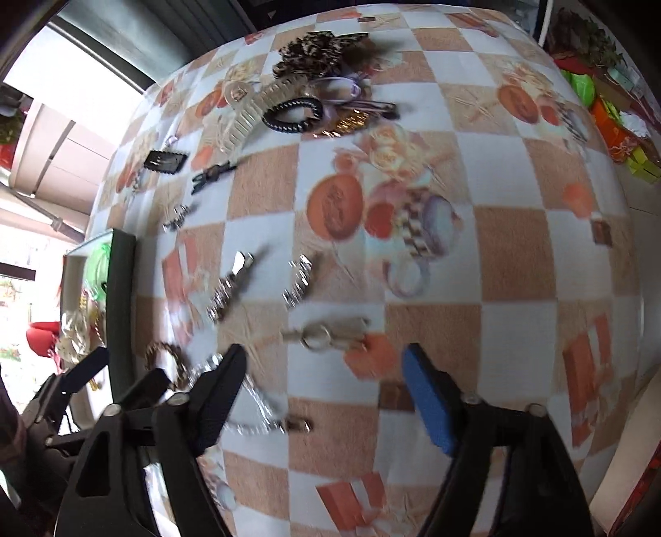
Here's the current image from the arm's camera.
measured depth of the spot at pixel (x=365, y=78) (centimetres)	18.3
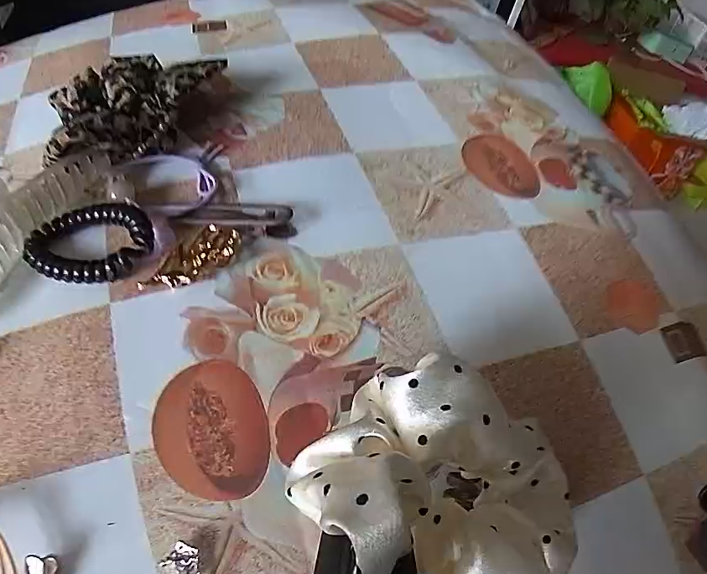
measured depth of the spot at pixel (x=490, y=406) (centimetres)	12.8
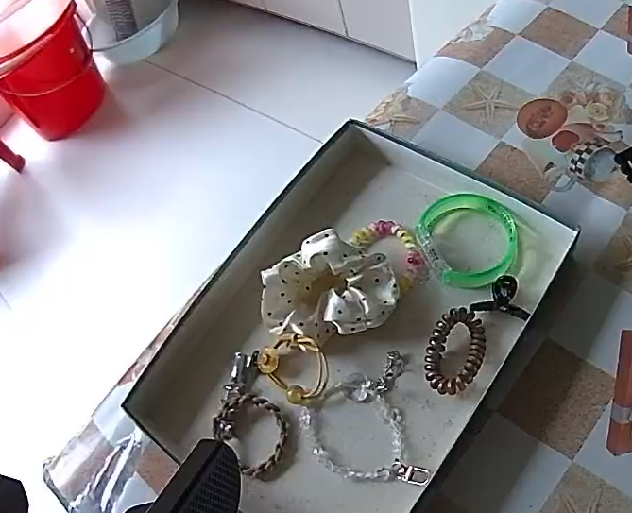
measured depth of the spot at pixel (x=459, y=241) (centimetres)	43.0
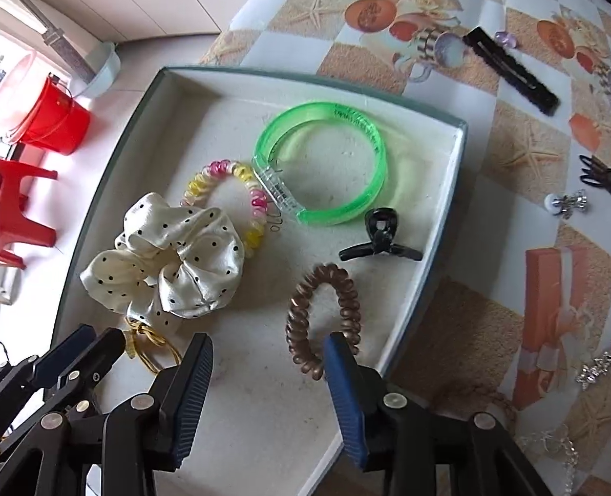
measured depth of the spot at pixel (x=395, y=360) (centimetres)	16.0
